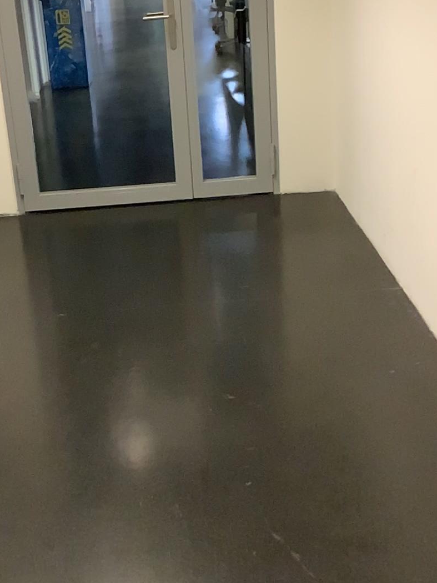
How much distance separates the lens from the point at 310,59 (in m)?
4.74

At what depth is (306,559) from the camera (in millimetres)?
2314

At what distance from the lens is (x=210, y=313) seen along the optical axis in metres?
3.66

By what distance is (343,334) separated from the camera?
341cm

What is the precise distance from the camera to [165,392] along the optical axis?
3.10 meters

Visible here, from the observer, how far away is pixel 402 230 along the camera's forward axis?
361 centimetres

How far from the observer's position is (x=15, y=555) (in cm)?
238

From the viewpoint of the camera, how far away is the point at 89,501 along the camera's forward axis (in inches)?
101

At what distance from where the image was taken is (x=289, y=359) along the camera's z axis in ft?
10.7

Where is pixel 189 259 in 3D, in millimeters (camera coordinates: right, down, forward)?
(-135, -151, 4192)

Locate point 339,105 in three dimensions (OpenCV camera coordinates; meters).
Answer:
(0.66, -1.01, 4.77)

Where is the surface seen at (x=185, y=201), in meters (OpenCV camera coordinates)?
(-0.18, -0.51, 4.97)

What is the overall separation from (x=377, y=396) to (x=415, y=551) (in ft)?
2.43
